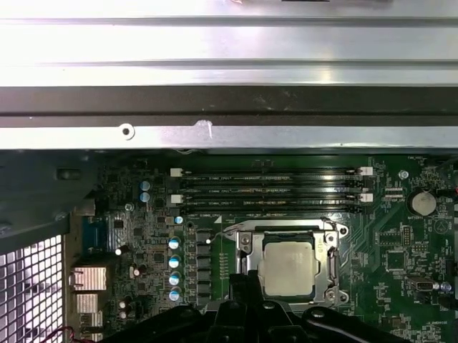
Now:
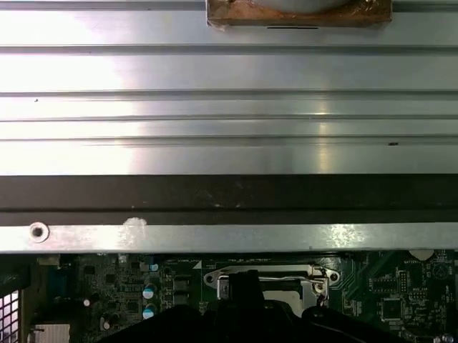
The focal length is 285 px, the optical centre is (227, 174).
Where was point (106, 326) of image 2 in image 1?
[137, 273]
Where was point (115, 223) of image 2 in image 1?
[188, 124]
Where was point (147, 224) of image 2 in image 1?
[213, 125]
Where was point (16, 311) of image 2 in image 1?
[60, 253]
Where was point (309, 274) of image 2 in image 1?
[321, 228]
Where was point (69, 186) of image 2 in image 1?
[151, 93]
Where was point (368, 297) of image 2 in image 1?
[374, 249]
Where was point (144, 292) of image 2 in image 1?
[170, 243]
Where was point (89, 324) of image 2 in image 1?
[120, 272]
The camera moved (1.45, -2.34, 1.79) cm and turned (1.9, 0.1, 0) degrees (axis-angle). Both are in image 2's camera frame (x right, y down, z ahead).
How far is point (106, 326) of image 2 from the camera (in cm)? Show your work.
Match in image 1: (137, 273)
Lens distortion: small
With the camera's turn undone = (137, 273) rotated by (-1.9, -0.1, 0) degrees = (135, 284)
Shift in y = 284 - 326 = -42 px
Pixels from centre = 284 - 174 = 110 px
Depth = (focal length × move down - pixels from centre × move ahead) / shift = (285 × (-2.34) - 110 × 1.79) / (-42) = (-666.9 - 196.9) / (-42) = -863.8 / (-42) = 20.6 cm
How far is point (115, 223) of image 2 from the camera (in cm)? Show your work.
Match in image 1: (188, 124)
Lens distortion: small
With the camera's turn undone = (188, 124) rotated by (-1.9, -0.1, 0) degrees = (188, 134)
Shift in y = 134 - 223 = -89 px
Pixels from centre = 134 - 174 = -40 px
Depth = (focal length × move down - pixels from centre × move ahead) / shift = (285 × (-2.34) - (-40) × 1.79) / (-89) = (-666.9 - (-71.6)) / (-89) = -595.3 / (-89) = 6.7 cm
